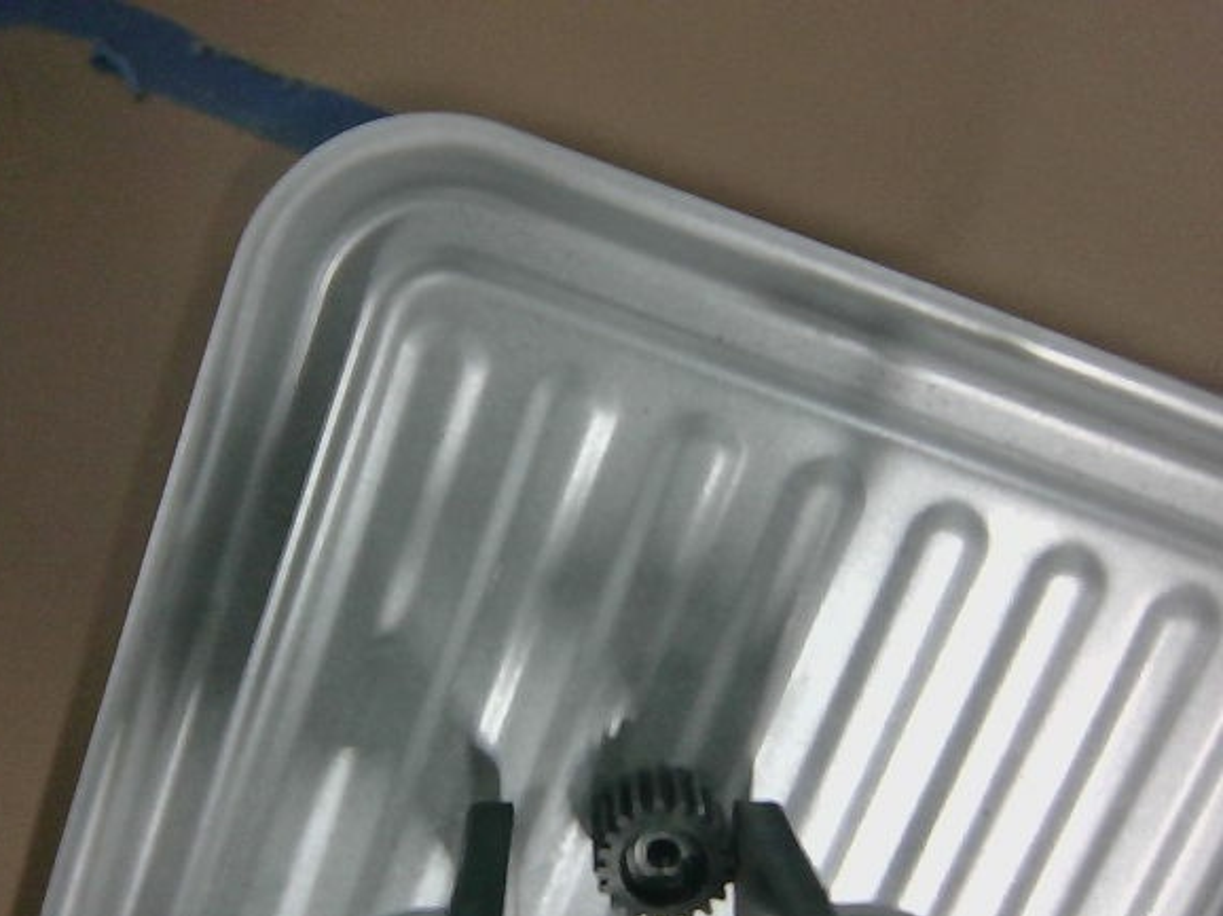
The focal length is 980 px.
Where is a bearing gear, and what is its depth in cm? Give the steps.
Location: (661, 834)
Opposite edges: (596, 852), (729, 842)
Size in the image = √((729 − 596)² + (852 − 842)²) = 133 px
Physical size ≈ 2.0 cm
Distance = focal length × physical size / size in the image = 980 × 2.0 / 133 = 14.7 cm
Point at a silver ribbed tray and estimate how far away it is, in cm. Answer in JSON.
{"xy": [572, 460], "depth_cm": 14.7}
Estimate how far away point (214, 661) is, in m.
0.151
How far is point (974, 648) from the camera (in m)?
0.153
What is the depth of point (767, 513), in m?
0.149
